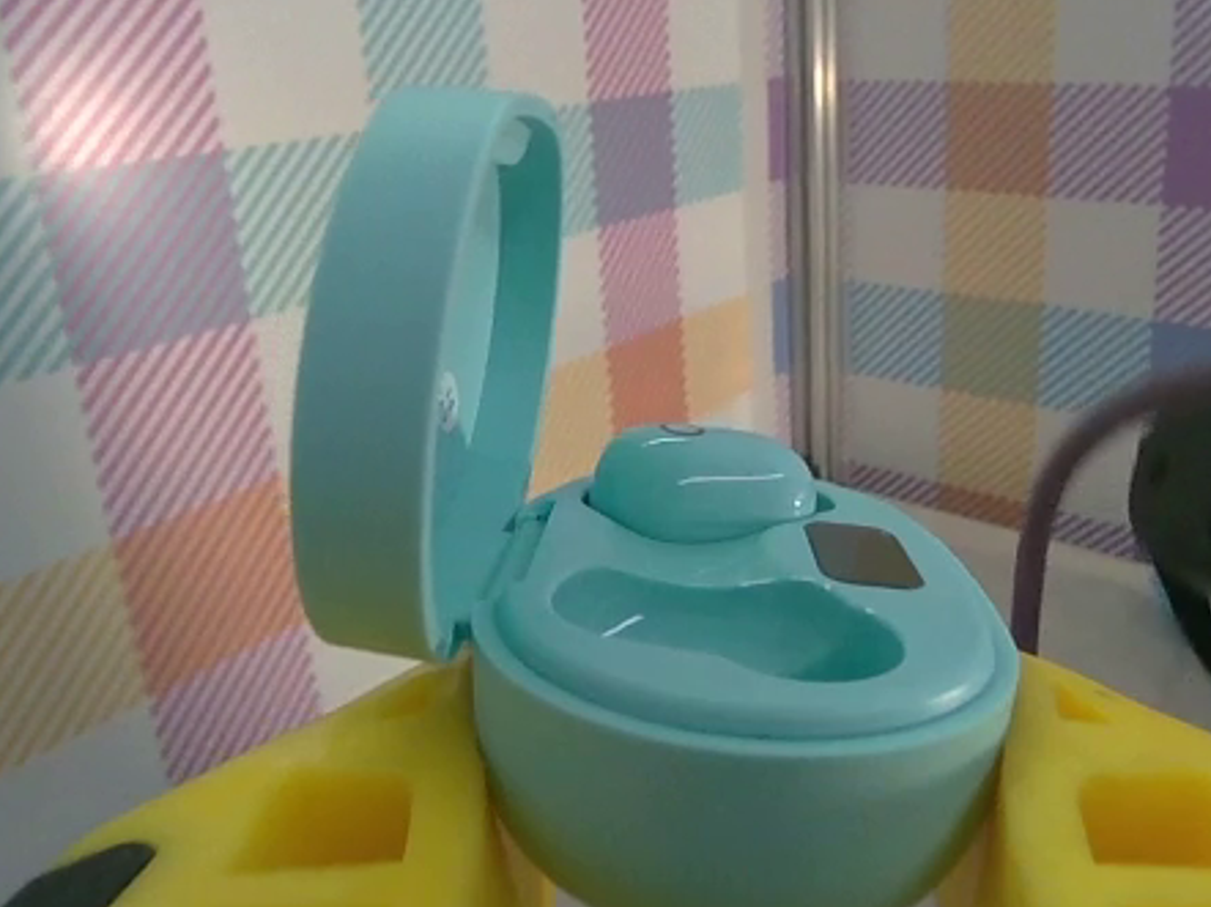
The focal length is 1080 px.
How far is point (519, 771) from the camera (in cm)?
6.6
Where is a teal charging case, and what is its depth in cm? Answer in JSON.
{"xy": [743, 680], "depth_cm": 6.3}
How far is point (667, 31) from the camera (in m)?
0.793
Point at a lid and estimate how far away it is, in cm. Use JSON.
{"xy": [434, 297], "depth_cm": 6.0}
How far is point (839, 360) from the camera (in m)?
0.991
